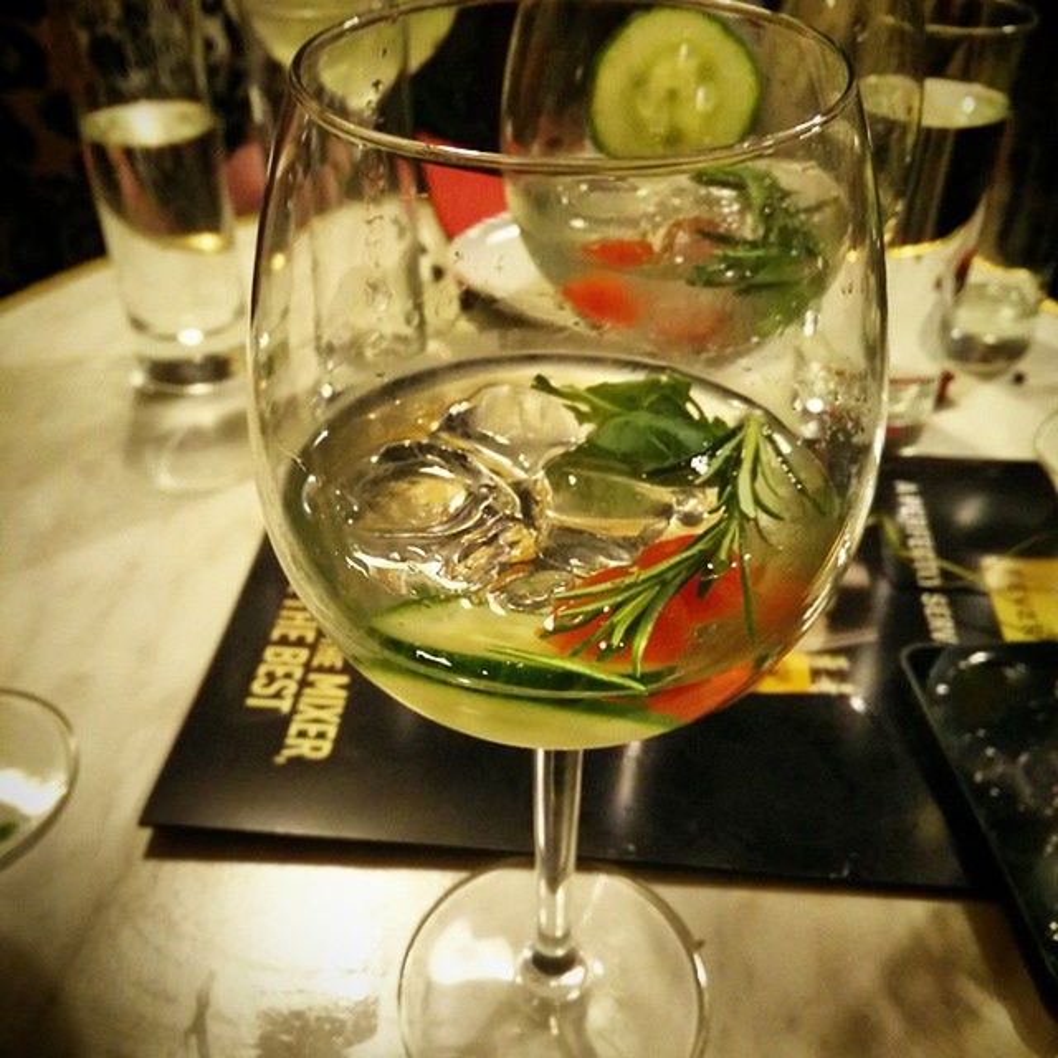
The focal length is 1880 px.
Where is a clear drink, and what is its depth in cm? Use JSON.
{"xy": [548, 539], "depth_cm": 30.5}
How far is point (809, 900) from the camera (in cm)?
32.9
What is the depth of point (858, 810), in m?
0.342
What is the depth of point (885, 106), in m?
0.413
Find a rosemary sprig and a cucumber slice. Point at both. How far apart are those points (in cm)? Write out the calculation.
Rosemary sprig: pixel (670, 462), depth: about 30.3 cm
Cucumber slice: pixel (491, 652), depth: about 27.2 cm
Offset in the image plane: about 4.0 cm
Depth offset = 30.3 - 27.2 = 3.1 cm
Total distance = sqrt(offset in the image plane^2 + depth offset^2) = sqrt(4.0^2 + 3.1^2) = 5.1 cm
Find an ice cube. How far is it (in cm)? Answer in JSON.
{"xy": [433, 519], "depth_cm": 31.0}
